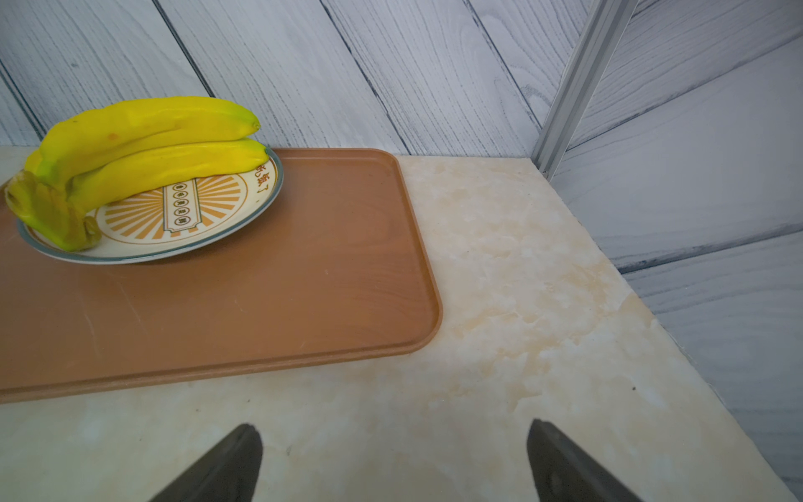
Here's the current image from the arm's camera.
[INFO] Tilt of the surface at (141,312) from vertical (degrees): 89°
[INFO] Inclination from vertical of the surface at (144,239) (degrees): 87°
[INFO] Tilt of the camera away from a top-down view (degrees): 47°
